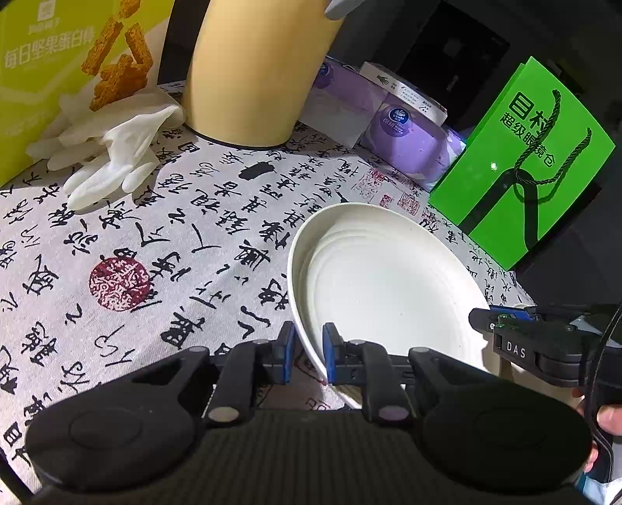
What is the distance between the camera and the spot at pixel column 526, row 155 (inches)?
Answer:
11.4 inches
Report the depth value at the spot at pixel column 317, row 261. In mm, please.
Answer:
209 millimeters
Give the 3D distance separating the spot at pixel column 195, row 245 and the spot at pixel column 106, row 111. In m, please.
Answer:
0.161 meters
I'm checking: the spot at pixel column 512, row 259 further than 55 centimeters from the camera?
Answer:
nope
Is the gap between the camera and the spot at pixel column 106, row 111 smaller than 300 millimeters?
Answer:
yep
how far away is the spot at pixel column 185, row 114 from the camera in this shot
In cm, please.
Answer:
26.3 centimeters
